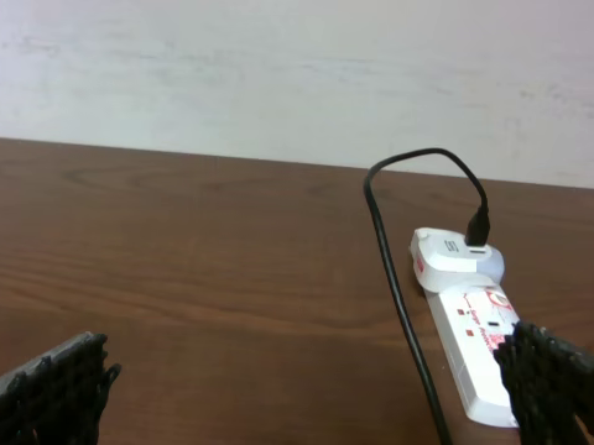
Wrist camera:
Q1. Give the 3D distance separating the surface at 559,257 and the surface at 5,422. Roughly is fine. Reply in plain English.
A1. Best guess: 502 millimeters.

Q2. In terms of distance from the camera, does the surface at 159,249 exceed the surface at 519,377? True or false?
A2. True

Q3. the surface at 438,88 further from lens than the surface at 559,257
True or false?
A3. True

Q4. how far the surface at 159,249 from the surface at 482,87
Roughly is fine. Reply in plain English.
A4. The distance is about 478 millimeters.

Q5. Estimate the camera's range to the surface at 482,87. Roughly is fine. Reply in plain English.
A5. 558 millimeters from the camera.

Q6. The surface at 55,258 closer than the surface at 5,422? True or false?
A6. False

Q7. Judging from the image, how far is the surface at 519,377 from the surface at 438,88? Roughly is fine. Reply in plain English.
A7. Straight line: 548 millimeters.

